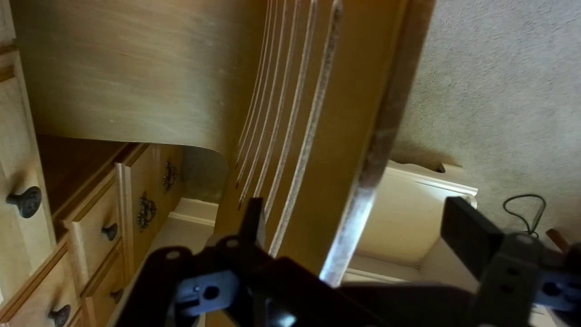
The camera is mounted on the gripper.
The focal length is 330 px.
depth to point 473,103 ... 90.8 cm
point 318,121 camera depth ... 17.2 cm
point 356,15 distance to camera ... 13.6 cm
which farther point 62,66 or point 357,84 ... Point 62,66
